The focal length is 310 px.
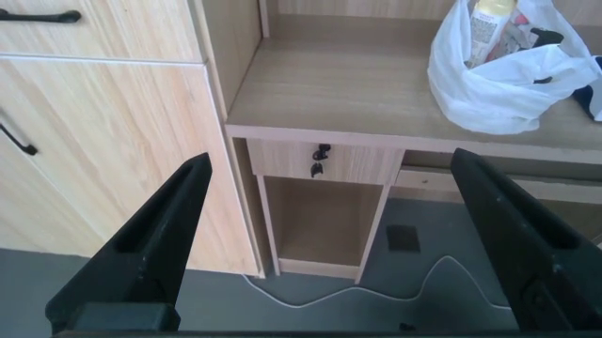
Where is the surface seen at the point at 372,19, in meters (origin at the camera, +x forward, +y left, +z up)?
(0.729, -0.173, 0.379)

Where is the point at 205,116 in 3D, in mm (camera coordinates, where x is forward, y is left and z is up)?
(486, 149, 96)

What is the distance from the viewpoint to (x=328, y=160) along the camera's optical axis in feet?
1.787

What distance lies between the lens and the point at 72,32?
1.316ft

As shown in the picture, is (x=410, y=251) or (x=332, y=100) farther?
(x=410, y=251)

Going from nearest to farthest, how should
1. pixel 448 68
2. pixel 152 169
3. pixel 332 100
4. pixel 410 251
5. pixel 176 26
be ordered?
pixel 176 26 < pixel 448 68 < pixel 332 100 < pixel 152 169 < pixel 410 251

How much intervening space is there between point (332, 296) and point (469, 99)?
2.313 ft

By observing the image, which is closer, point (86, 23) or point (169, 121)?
point (86, 23)

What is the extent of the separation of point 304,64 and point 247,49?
112 mm

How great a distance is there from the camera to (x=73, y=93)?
1.555 feet

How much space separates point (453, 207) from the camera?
3.696 ft

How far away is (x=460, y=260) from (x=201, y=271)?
845mm

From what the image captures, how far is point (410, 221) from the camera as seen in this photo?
1093mm

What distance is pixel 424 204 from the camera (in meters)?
1.135

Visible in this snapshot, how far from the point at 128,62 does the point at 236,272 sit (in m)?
0.654

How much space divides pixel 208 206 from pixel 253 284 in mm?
407

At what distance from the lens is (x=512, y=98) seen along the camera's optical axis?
43.5 centimetres

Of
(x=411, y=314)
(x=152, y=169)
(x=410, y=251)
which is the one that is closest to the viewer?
(x=152, y=169)

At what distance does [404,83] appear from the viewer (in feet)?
1.857

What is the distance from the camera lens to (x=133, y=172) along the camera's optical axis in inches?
23.79

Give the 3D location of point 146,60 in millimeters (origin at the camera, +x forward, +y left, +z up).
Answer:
(422, 211, 162)

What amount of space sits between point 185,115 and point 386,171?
0.354 metres

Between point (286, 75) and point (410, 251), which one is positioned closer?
point (286, 75)
